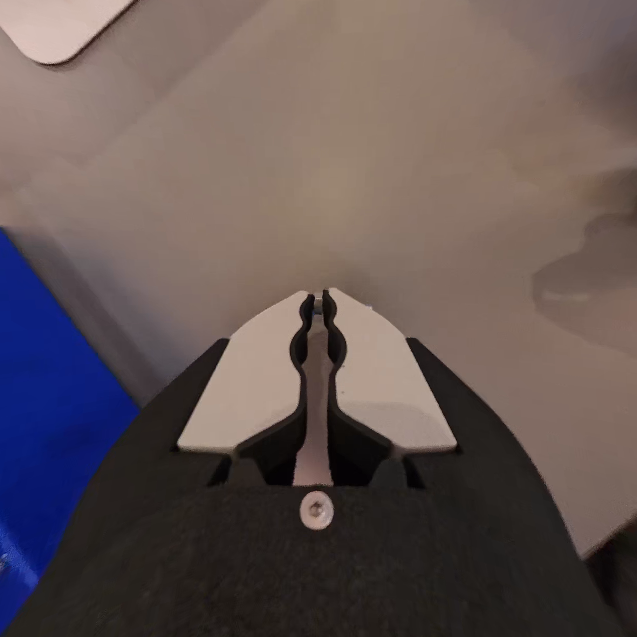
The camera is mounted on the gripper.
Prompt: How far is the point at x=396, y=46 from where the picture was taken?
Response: 0.190 meters

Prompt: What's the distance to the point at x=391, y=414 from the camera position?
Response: 0.070 meters

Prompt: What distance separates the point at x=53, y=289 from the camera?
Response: 0.208 meters

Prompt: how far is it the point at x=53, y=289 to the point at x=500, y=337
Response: 0.315 meters

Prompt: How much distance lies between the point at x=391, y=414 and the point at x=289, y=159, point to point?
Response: 0.188 meters

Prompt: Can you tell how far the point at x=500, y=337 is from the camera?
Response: 0.184 meters

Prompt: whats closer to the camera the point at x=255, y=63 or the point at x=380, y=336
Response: The point at x=380, y=336

